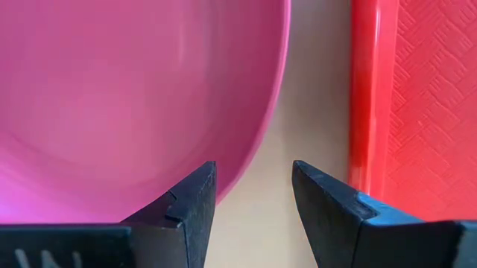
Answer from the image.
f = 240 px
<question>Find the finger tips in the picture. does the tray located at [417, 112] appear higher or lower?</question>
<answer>Higher.</answer>
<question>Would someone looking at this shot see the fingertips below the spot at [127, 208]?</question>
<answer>No.</answer>
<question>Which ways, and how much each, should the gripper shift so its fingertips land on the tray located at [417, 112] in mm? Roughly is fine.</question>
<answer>76 millimeters right / 25 millimeters up / 16 millimeters forward.</answer>
